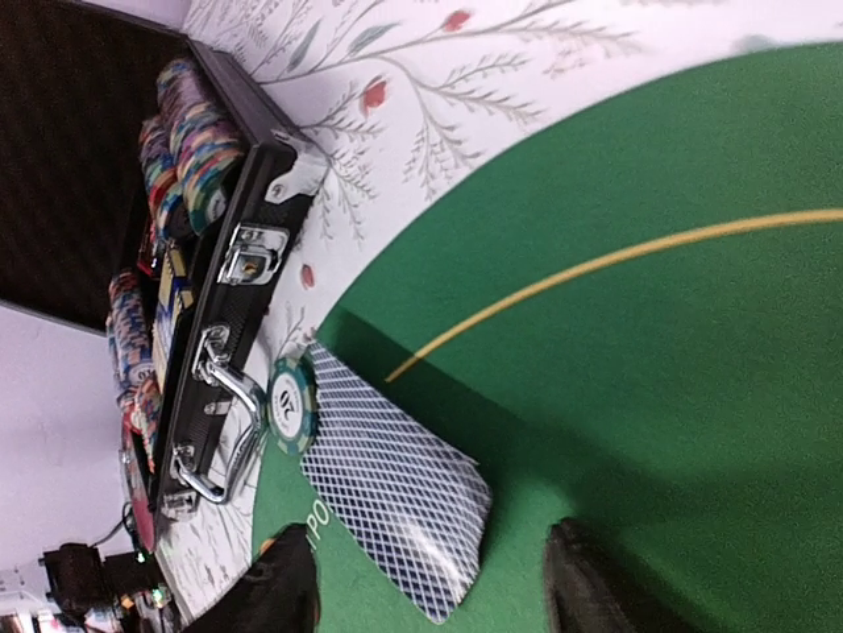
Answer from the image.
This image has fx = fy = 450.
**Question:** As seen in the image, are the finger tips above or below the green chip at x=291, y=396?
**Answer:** below

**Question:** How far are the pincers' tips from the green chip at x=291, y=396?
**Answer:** 9.6 cm

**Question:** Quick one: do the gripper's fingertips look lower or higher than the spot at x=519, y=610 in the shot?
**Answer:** higher

